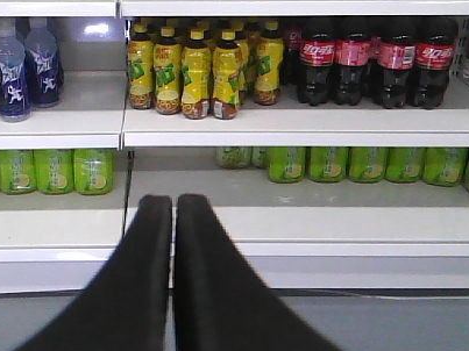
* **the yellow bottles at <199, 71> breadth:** 0.06 m
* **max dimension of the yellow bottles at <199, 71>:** 0.21 m
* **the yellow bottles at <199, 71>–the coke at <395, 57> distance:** 0.45 m
